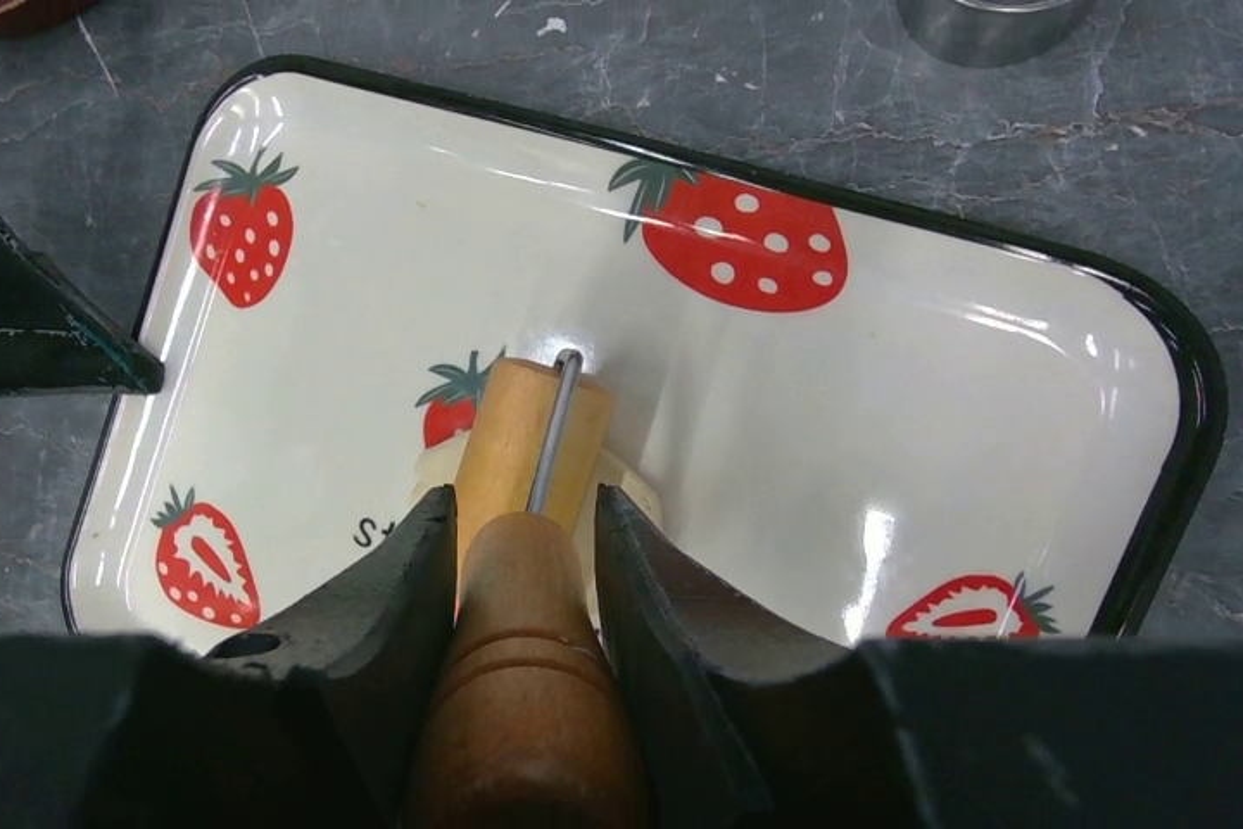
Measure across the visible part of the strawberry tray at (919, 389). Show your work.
Actual size ≈ 35.9 cm
Edge pixels: (140, 331), (1159, 577)
Size in the image = √((1159 - 140)² + (577 - 331)²) = 1048 px
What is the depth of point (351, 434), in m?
0.29
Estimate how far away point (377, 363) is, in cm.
28.6
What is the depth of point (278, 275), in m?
0.30
